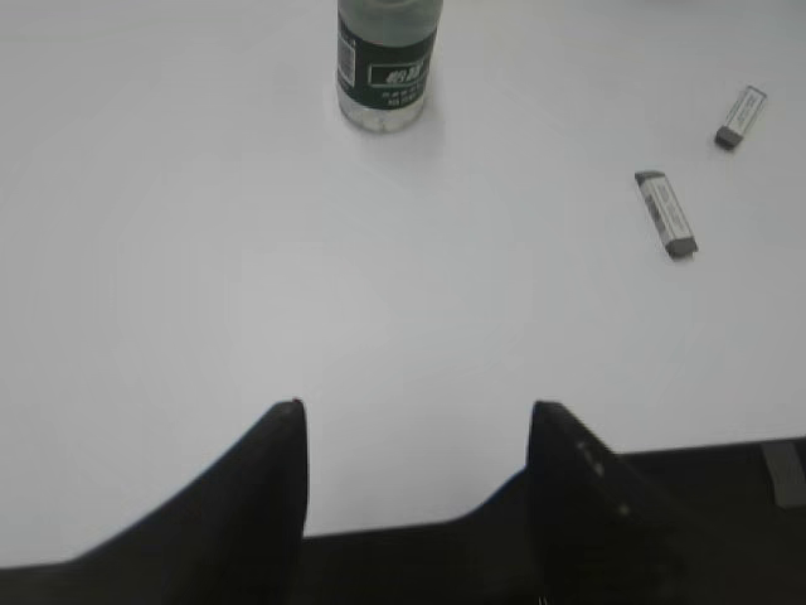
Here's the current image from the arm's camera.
[request] How far ahead of your fingertips is the bottle located at (387, 37), counting only the way the gripper faces, in mm?
[reply] 263
[request] how far forward along the gripper's axis is the eraser located at (656, 189) relative to the finger tips
Answer in mm.
[reply] 299
[request] How far apart sideways are the gripper tips and the eraser located at (656, 189), and in what direction, in mm? Use signs: + is right.
[reply] 159
[request] Move the end effector until it points at the bottle located at (387, 37) — how far in each direction, sideways and vertical, in mm? Count right and down as positive.
[reply] -13, -77
